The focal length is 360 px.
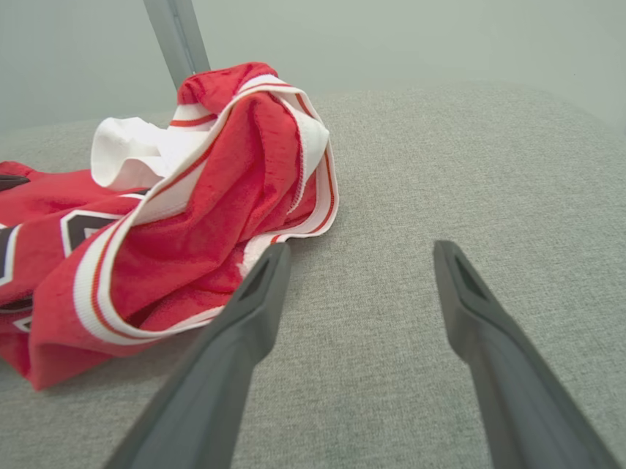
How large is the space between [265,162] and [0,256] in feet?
0.353

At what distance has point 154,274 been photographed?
15.6cm

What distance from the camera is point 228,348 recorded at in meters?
0.078

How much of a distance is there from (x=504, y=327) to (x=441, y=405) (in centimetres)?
9.0

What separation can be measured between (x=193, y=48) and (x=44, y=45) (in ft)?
0.738

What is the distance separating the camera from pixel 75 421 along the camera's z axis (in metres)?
0.158

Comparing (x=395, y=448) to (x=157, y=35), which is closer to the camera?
(x=395, y=448)

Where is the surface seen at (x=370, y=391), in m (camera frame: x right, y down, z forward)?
(0.025, 0.067, 0.153)

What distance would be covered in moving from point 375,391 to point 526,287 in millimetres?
96

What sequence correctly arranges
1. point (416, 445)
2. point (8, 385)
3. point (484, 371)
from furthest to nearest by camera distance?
point (8, 385) > point (416, 445) > point (484, 371)

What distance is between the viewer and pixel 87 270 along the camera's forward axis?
0.130 metres

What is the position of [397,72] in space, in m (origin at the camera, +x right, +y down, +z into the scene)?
(0.146, -0.281, 0.606)

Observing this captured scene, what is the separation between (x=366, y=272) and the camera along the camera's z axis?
194 mm

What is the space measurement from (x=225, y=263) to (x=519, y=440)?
5.65 inches

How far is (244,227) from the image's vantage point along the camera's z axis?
0.173 metres

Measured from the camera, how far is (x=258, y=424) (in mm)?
150

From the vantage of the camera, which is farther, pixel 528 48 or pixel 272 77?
pixel 528 48

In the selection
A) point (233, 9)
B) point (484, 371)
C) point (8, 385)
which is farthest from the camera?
point (233, 9)

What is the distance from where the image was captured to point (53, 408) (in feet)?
0.533

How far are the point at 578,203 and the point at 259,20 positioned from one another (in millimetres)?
523

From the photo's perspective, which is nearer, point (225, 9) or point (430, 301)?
point (430, 301)

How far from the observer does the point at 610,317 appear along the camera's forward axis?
0.538 ft

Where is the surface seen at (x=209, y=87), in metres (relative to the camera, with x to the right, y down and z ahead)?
(-0.051, -0.073, 0.181)
